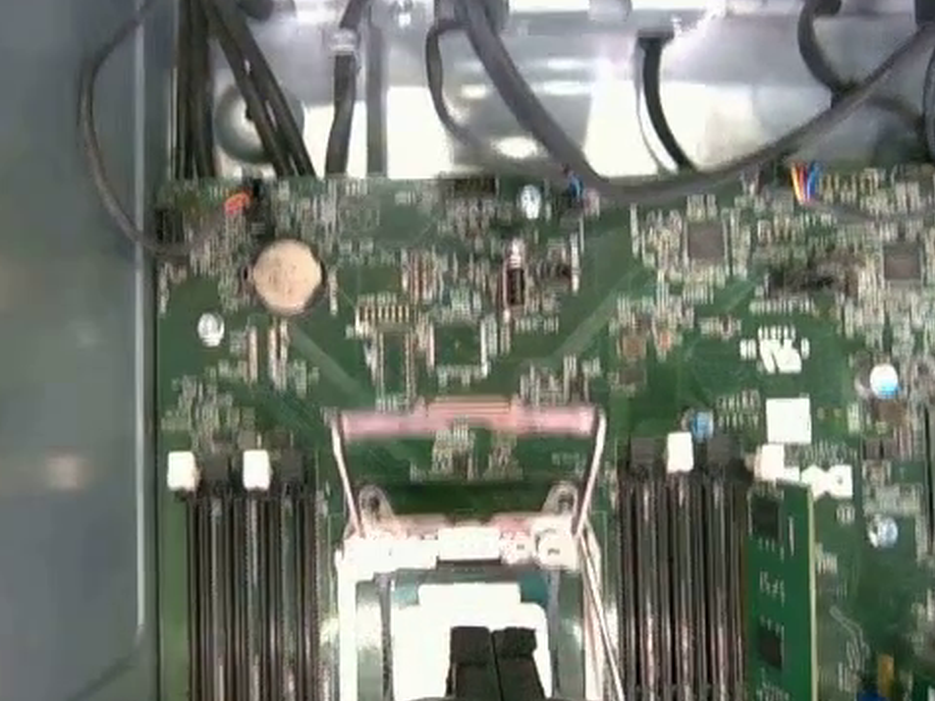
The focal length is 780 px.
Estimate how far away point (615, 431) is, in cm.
22.7
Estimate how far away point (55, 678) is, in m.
0.173
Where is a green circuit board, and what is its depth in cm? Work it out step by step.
Position in the image: (735, 321)
Edge pixels: (168, 469), (930, 467)
Span in pixels = sqrt((930 - 168)^2 + (469 - 467)^2) = 762 px
True span ≈ 21.7 cm
Depth = focal length * true span / span in pixels = 780 * 21.7 / 762 = 22.2 cm
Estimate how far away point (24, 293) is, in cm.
16.3
